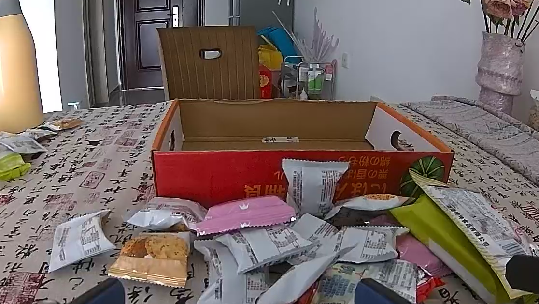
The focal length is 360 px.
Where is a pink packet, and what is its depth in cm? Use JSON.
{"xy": [245, 214], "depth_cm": 28.4}
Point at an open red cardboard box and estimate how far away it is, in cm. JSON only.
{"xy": [223, 172], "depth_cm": 34.2}
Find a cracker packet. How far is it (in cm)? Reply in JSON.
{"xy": [151, 261], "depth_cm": 26.2}
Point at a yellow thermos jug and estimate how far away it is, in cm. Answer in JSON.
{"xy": [6, 63], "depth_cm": 56.5}
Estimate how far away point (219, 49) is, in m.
1.292
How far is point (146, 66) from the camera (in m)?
4.534
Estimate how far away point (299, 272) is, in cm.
20.2
